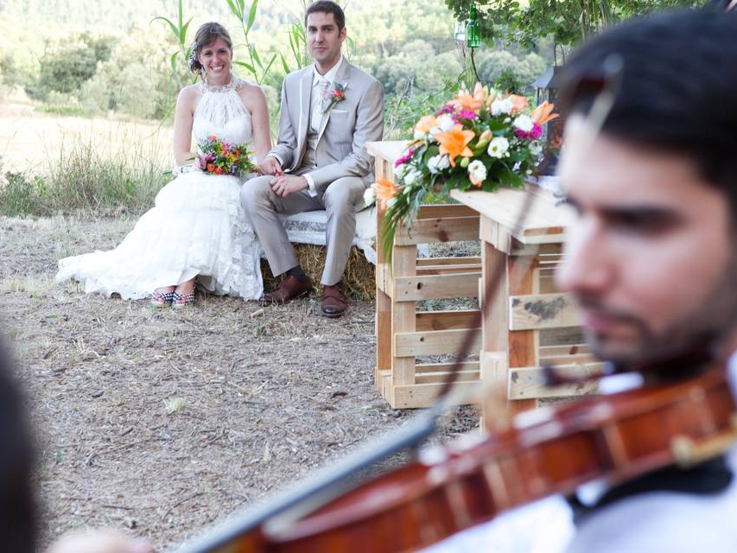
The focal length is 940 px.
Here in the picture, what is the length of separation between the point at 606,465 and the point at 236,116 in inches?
249

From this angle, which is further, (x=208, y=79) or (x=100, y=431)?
(x=208, y=79)

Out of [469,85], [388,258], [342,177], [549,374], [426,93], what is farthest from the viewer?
[426,93]

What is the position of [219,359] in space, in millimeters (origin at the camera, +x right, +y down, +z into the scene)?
(-848, 476, 5356)

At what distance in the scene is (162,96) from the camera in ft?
43.5

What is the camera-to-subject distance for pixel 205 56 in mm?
6888

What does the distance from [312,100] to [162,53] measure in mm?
8347

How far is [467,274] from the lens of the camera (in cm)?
433

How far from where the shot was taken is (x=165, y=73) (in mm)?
13203

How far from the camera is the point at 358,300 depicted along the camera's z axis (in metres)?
6.64

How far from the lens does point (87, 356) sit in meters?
5.44

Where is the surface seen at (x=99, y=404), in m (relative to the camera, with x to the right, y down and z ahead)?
(-1.35, 0.65, 4.74)

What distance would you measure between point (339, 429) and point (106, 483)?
107cm

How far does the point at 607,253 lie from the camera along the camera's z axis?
3.13 ft

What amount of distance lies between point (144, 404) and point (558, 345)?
2.14 m

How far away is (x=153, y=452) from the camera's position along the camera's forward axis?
13.7ft

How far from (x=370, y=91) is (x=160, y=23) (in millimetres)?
10792

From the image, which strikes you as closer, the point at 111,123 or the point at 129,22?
the point at 111,123

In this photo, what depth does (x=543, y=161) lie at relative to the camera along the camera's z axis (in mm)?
3702

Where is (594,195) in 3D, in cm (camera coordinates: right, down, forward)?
(23, -8, 96)

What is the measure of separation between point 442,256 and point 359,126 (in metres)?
1.47

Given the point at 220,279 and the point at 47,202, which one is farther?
the point at 47,202

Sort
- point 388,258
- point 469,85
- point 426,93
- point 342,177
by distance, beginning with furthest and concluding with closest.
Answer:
1. point 426,93
2. point 469,85
3. point 342,177
4. point 388,258
